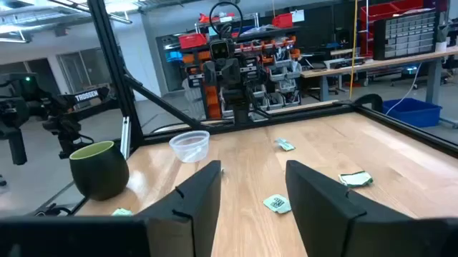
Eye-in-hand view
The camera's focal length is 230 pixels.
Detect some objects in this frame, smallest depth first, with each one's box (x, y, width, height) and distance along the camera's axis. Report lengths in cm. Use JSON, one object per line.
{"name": "small green white packet", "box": [263, 194, 28, 19], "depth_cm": 37.2}
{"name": "wooden workbench", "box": [77, 113, 381, 144], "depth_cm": 37.5}
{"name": "small green white packet", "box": [338, 171, 36, 17], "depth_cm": 39.2}
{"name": "dark green ceramic cup", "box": [69, 141, 60, 60], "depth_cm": 44.1}
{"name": "clear plastic container", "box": [169, 131, 41, 32], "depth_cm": 58.2}
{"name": "small green white packet", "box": [276, 138, 19, 13], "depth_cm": 58.3}
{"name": "red plastic bin", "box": [272, 13, 21, 16], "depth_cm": 222.4}
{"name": "black drawer organizer", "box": [374, 10, 65, 50], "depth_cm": 226.4}
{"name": "blue plastic bin", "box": [383, 98, 59, 30], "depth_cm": 229.7}
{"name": "red plastic bin", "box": [179, 34, 28, 15], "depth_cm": 241.9}
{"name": "wooden workbench", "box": [301, 46, 157, 58], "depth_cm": 249.0}

